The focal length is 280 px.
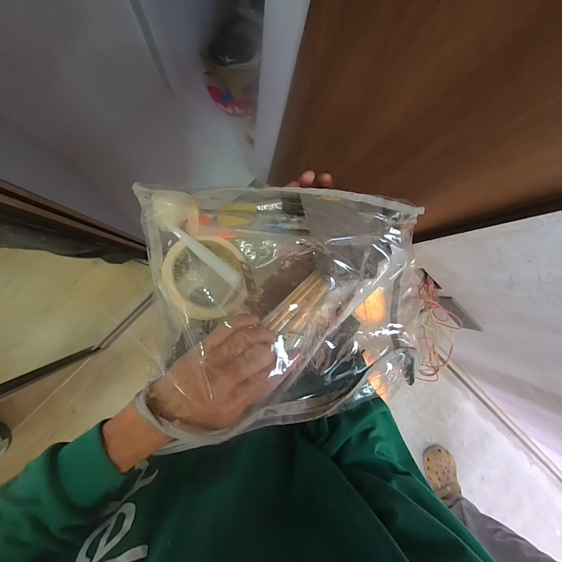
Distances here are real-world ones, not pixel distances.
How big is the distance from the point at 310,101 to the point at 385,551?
2.258 feet

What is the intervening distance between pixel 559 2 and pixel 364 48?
23.1cm

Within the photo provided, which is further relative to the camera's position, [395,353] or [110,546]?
[395,353]

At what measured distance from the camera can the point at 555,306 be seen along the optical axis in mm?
487

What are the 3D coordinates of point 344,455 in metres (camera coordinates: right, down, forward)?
(0.071, 0.193, 0.313)

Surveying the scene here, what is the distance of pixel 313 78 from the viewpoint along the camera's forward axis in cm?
53.3

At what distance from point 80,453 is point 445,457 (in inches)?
49.82

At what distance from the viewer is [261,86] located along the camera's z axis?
0.68m

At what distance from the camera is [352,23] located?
401 mm

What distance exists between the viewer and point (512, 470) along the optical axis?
115.9 cm

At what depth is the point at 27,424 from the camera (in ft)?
4.06

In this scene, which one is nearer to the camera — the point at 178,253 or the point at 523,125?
the point at 178,253

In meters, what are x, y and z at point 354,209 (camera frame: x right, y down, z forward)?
(0.082, -0.079, 0.313)

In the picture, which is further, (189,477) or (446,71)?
(446,71)

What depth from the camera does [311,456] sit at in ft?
1.03

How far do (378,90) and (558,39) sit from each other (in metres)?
0.23

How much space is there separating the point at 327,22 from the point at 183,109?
0.99 metres

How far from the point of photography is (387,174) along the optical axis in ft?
1.94

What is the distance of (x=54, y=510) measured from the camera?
0.23 meters

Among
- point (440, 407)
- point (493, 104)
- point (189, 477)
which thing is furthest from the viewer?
point (440, 407)

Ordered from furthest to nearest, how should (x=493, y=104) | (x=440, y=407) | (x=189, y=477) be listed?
(x=440, y=407) > (x=493, y=104) > (x=189, y=477)

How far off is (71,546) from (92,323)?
131.6 cm

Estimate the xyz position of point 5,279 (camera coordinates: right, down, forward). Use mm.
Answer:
(-1221, -5, 1246)
